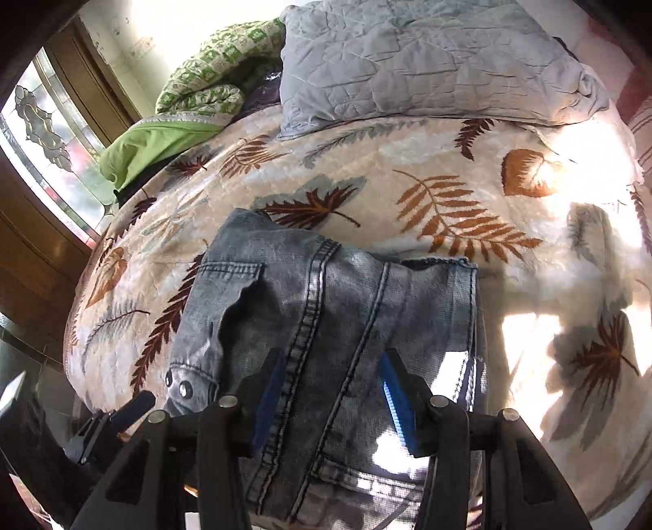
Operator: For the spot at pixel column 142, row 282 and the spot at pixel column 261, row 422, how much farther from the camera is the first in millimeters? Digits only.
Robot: 214
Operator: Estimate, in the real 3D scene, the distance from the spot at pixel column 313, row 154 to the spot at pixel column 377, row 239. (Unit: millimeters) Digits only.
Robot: 212
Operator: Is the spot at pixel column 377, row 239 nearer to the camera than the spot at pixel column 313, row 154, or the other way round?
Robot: spot at pixel column 377, row 239
